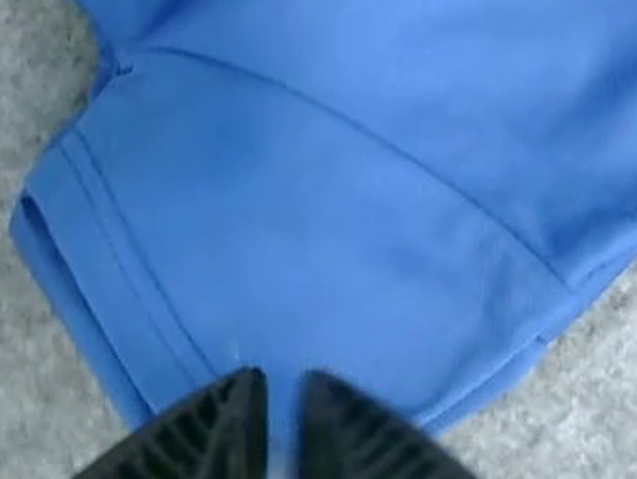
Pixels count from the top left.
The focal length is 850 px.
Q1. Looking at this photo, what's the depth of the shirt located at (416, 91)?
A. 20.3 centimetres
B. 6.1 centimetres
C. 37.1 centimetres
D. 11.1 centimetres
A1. A

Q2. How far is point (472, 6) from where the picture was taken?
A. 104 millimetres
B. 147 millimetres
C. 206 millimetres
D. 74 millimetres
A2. C

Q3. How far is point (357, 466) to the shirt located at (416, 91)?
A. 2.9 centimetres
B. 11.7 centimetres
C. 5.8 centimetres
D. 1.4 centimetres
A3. B

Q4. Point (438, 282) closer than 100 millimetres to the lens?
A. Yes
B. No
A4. B

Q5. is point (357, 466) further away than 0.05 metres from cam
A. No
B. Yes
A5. B

